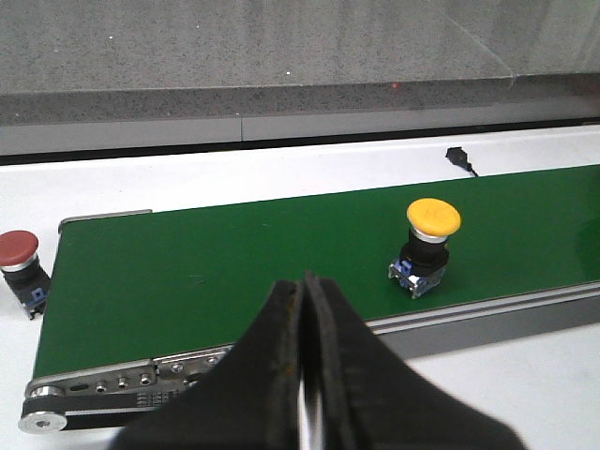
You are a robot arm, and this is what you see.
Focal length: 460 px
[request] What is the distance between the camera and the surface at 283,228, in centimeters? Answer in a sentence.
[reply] From the lens, the surface at 283,228 is about 42.0 centimeters away.
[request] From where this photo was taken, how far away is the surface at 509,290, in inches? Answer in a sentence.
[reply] Seen from the camera, the surface at 509,290 lies at a depth of 15.0 inches.
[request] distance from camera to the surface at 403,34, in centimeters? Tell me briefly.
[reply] The depth of the surface at 403,34 is 71.0 centimeters.
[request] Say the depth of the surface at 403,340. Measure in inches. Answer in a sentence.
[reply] From the viewpoint of this photo, the surface at 403,340 is 14.9 inches away.
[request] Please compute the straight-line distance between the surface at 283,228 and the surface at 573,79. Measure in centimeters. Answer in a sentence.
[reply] The segment joining the surface at 283,228 and the surface at 573,79 has a length of 51.3 centimeters.
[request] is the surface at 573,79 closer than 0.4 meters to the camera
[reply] nope
